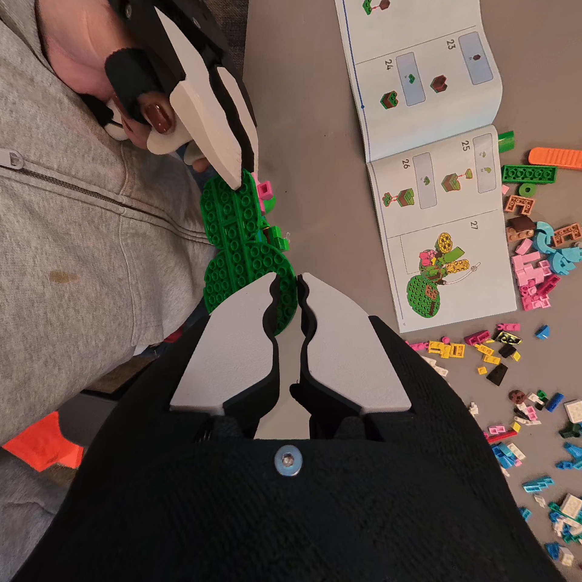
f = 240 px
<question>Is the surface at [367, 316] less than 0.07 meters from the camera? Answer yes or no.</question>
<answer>no</answer>
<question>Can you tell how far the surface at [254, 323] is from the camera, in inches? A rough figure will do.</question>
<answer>approx. 4 inches</answer>
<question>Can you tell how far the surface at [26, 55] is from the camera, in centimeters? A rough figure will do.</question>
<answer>approx. 15 centimeters</answer>
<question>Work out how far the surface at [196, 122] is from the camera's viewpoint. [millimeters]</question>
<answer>approx. 133 millimeters</answer>
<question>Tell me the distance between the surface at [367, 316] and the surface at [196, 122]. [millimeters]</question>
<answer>approx. 136 millimeters</answer>
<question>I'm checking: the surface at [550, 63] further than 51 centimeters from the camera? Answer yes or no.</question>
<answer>no</answer>
